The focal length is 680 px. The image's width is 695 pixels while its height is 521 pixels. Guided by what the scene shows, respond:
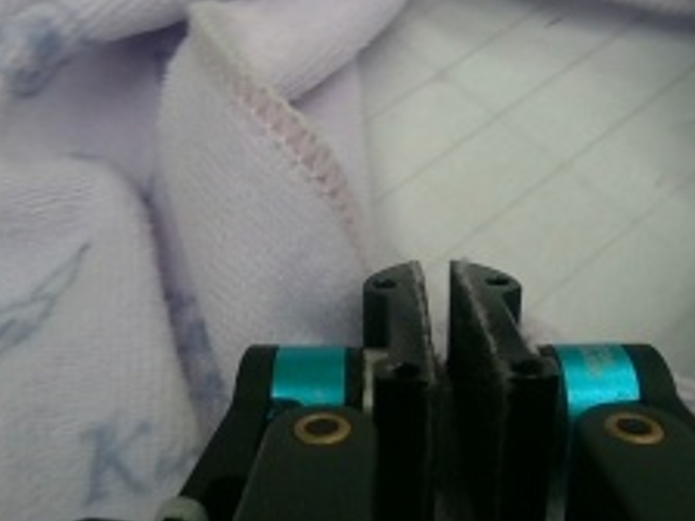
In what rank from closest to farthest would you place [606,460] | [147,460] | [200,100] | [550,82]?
[606,460] < [147,460] < [200,100] < [550,82]

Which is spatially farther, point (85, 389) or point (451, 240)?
point (451, 240)

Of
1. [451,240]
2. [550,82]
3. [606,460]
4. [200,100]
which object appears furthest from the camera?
[550,82]

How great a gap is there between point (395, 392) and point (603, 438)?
0.022 meters

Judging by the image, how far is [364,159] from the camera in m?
0.147

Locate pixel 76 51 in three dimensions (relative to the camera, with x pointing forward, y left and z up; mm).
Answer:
(148, 58, 45)

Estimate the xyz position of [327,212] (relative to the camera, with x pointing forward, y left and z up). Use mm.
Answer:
(102, 3, 7)

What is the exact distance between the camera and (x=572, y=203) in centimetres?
13.7

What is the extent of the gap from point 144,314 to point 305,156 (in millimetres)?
34

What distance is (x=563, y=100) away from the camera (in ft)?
0.500

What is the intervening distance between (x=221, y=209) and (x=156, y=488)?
0.134ft

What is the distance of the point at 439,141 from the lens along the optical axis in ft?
0.493

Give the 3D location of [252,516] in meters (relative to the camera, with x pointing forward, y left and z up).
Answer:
(0.056, 0.008, -0.022)

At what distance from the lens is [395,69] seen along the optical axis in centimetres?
16.5

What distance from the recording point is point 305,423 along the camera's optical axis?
2.68 inches

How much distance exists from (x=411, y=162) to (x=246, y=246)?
0.059m

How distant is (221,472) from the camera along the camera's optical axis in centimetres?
6.8

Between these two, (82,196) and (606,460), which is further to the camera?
(82,196)

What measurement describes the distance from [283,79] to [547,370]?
89 millimetres

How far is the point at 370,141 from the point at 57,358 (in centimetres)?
8.3

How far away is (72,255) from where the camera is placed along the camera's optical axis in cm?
11.0

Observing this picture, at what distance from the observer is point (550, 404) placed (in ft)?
0.238
